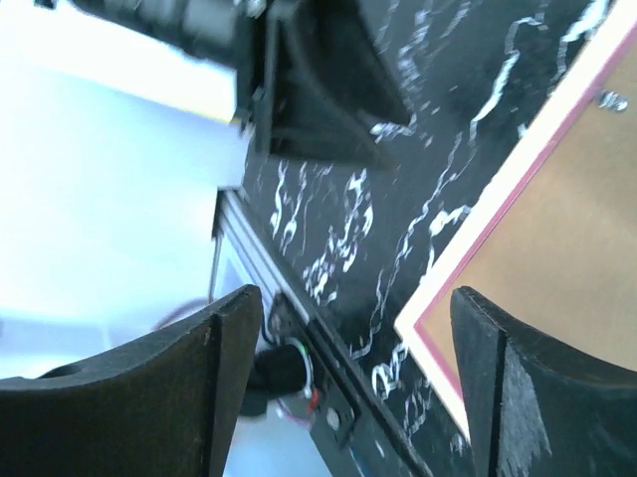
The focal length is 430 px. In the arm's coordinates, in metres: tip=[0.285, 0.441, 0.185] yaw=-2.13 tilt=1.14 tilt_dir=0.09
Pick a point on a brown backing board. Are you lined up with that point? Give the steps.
Brown backing board: pixel (634, 257)
Spot straight below the gripper: (577, 262)
Error right in the image ~ 0.029 m
Error up in the image ~ 0.005 m
Image right, in the arm's axes = (cos(yaw), sin(yaw)) = (cos(-2.13), sin(-2.13)) = (-0.531, -0.848)
Image up, in the arm's axes = (-sin(yaw), cos(yaw)) = (0.848, -0.531)
Move = error right * image right + error up * image up = 0.029 * (-0.531, -0.848) + 0.005 * (0.848, -0.531) = (-0.011, -0.027) m
New position = tip + move = (0.285, 0.441) + (-0.011, -0.027) = (0.274, 0.414) m
Length of the move = sqrt((-0.011)**2 + (-0.027)**2) = 0.029 m
Lined up (within 0.02 m)? 0.029 >= 0.02, so no
